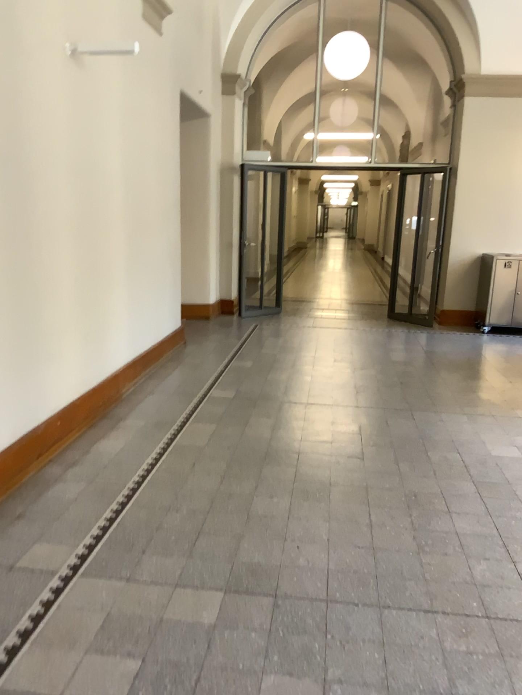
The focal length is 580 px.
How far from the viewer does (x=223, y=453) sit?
11.8ft

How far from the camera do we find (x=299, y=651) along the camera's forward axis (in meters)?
1.97

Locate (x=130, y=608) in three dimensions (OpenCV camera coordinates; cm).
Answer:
(-49, 101, 217)

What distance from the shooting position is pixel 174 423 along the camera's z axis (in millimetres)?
4051

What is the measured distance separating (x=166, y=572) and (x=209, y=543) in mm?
276

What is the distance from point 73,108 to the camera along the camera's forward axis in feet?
11.8

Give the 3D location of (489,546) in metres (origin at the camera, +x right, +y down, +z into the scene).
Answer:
(1.05, 0.94, 2.64)

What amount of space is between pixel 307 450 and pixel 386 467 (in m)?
0.50

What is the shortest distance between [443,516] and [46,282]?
2.52m

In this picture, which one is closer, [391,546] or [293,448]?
[391,546]

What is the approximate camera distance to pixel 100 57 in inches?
156

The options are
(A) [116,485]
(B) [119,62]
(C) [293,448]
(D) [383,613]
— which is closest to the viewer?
(D) [383,613]

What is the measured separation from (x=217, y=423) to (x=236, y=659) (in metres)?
2.21

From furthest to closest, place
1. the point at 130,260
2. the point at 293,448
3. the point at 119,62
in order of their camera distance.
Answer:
the point at 130,260 > the point at 119,62 > the point at 293,448

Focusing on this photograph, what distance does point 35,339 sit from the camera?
327cm

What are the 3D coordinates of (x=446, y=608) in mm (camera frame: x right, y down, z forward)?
(713, 1031, 2217)

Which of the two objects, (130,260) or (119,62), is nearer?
(119,62)

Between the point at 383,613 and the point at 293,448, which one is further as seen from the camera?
the point at 293,448

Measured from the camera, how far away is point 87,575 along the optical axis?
7.78ft

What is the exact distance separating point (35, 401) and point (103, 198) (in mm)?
1619

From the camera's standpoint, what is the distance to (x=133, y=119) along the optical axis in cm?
470

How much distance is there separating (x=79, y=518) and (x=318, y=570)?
1.17m

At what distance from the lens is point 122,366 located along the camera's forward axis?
4.71 m
